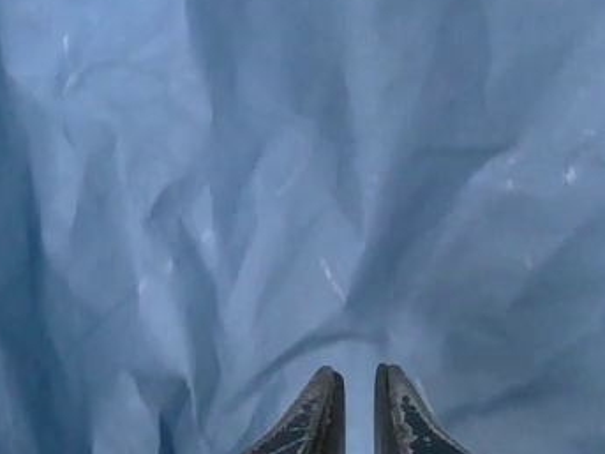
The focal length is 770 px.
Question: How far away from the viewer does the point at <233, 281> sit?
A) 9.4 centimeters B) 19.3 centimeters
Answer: B

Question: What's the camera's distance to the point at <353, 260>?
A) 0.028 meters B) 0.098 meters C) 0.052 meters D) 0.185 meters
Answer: D

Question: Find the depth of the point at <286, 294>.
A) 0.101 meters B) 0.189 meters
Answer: B

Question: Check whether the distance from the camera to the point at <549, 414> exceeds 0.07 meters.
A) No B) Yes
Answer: B

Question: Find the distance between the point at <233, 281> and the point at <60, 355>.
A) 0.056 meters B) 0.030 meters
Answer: A

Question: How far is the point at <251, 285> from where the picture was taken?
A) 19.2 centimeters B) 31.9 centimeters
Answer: A

